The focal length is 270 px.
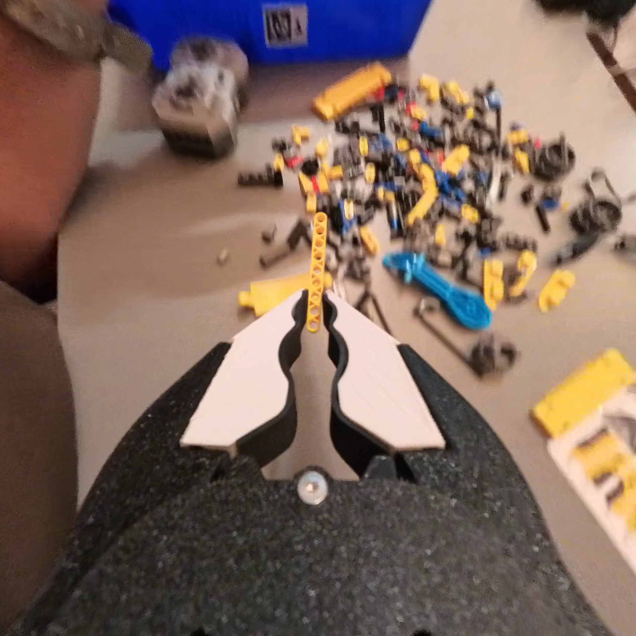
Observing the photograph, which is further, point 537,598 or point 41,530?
point 41,530

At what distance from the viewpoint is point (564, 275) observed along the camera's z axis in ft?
0.746

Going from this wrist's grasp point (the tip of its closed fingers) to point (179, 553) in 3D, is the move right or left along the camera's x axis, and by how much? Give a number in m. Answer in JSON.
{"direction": "left", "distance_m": 0.023}

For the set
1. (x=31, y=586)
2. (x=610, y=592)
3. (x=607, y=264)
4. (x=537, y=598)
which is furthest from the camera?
(x=607, y=264)

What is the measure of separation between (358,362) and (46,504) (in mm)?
212

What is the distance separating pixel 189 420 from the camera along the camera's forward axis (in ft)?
0.226

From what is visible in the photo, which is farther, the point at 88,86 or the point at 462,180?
the point at 462,180

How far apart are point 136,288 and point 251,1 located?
26.0 cm

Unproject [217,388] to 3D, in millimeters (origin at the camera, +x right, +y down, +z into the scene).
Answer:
(-29, 21, 78)

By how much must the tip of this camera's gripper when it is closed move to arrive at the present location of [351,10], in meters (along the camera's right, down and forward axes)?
(0.031, -0.266, 0.091)

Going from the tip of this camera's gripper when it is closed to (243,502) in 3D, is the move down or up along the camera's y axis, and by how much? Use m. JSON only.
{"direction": "down", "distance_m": 0.049}

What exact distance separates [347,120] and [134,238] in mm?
219

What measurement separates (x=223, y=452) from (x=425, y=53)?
42.4cm

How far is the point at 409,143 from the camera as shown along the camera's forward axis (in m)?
0.255

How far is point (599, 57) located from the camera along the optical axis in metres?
0.312

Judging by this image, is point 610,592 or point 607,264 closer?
point 610,592

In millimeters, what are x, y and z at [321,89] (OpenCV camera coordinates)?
(4, -233, 272)

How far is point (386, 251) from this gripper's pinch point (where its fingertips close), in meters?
0.106

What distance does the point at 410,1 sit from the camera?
0.245 metres

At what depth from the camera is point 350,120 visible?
0.255 meters

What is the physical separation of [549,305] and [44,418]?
0.378m

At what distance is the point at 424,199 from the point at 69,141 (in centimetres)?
27.3

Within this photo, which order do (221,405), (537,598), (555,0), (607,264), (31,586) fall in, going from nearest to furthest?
(537,598) < (221,405) < (31,586) < (607,264) < (555,0)

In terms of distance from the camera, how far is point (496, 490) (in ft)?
0.181

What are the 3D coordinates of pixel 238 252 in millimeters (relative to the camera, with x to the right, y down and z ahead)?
(-66, -54, 220)

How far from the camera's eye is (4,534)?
5.59 inches

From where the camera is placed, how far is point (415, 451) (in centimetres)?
6.3
